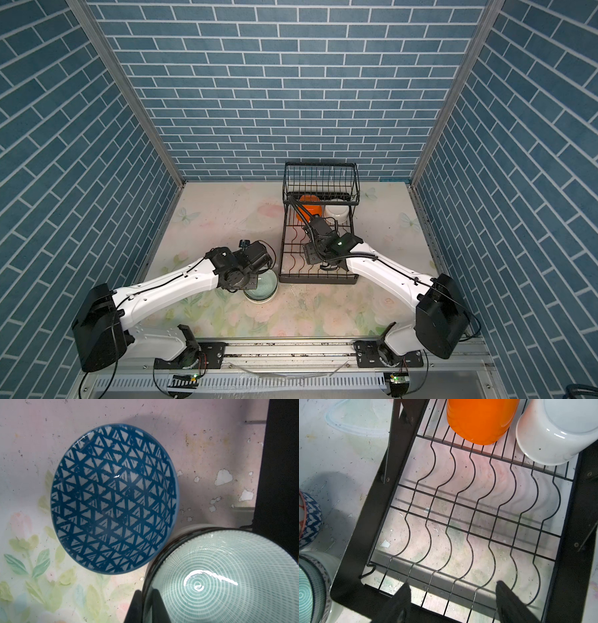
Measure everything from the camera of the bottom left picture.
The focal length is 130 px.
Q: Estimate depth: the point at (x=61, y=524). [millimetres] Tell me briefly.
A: The point at (x=61, y=524) has a depth from the camera of 119 mm.
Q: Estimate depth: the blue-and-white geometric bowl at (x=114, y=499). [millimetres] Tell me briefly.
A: The blue-and-white geometric bowl at (x=114, y=499) has a depth from the camera of 153 mm.
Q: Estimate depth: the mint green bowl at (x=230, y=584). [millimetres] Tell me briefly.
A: The mint green bowl at (x=230, y=584) has a depth from the camera of 111 mm.
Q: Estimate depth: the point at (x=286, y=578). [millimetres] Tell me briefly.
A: The point at (x=286, y=578) has a depth from the camera of 85 mm.
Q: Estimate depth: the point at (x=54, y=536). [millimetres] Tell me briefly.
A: The point at (x=54, y=536) has a depth from the camera of 191 mm.
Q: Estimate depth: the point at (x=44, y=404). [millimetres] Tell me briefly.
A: The point at (x=44, y=404) has a depth from the camera of 180 mm.
